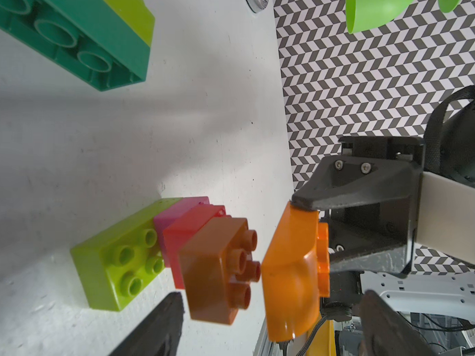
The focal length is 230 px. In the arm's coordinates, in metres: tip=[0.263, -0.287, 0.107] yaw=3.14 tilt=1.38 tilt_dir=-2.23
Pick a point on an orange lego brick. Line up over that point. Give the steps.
Orange lego brick: pixel (296, 261)
Spot straight below the gripper: (261, 296)
Error right in the picture ~ -0.012 m, ignoring height (the point only appears right of the landing spot because of the viewpoint)
Error up in the picture ~ 0.012 m
Picture right, in the arm's axes = (cos(yaw), sin(yaw)) = (cos(3.14), sin(3.14)) = (-1.000, 0.002)
Picture up, in the arm's axes = (-sin(yaw), cos(yaw)) = (-0.002, -1.000)
Move = error right * picture right + error up * picture up = -0.012 * (-1.000, 0.002) + 0.012 * (-0.002, -1.000) = (0.012, -0.012) m
New position = tip + move = (0.263, -0.287) + (0.012, -0.012) = (0.275, -0.299) m
Length of the move = sqrt(0.012**2 + (-0.012)**2) = 0.017 m
Lined up before moving (within 0.02 m)? 0.017 < 0.02, so yes
